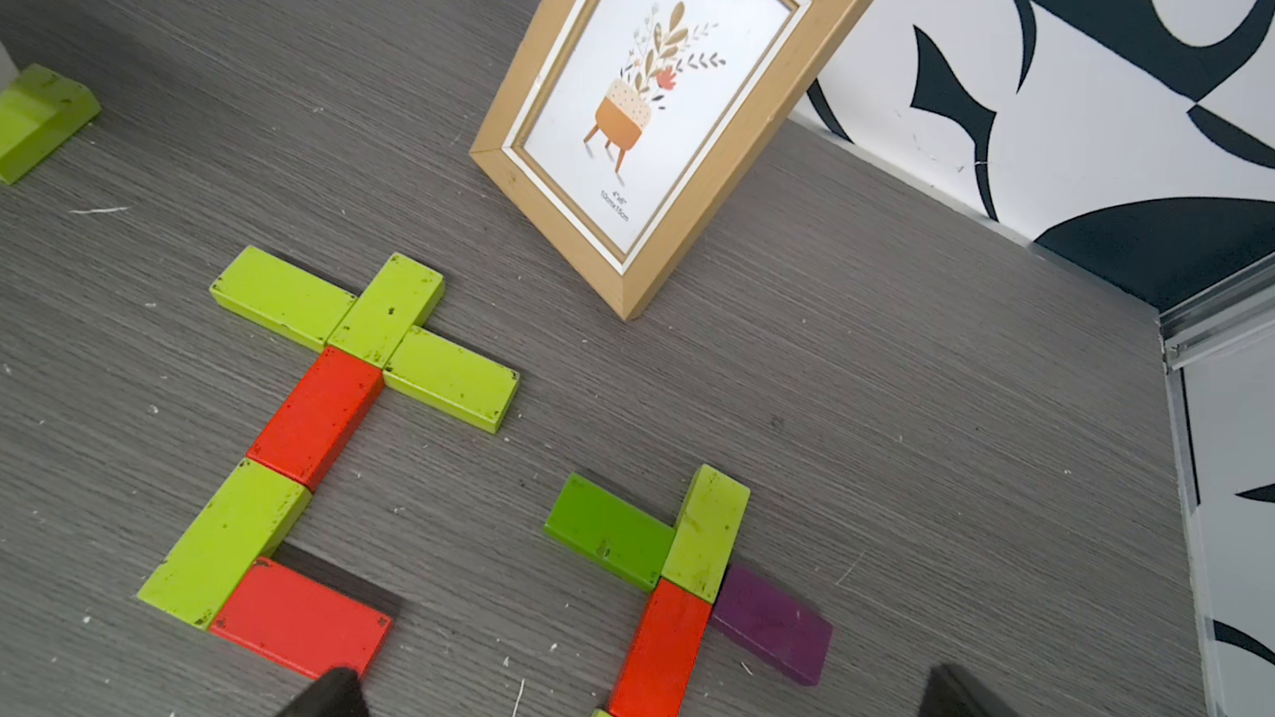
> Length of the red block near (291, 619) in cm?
roughly 6.0 centimetres
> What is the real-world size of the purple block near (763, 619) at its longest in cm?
roughly 5.9 centimetres
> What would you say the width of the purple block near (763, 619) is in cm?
roughly 3.1 centimetres
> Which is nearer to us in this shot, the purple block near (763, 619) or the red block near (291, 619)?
the red block
